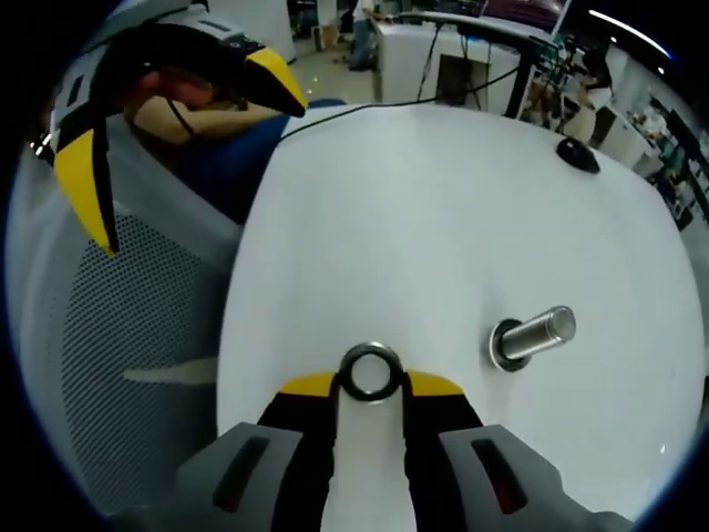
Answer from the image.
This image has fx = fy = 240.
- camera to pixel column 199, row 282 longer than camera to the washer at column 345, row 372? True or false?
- True
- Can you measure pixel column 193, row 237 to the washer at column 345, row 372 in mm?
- Around 166 millimetres.
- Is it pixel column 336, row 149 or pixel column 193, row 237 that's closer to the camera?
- The nearer one is pixel column 193, row 237.
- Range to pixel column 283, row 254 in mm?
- Depth: 183 millimetres.
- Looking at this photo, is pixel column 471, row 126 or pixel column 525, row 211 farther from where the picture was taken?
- My answer is pixel column 471, row 126.
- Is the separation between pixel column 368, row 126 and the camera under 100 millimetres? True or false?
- False
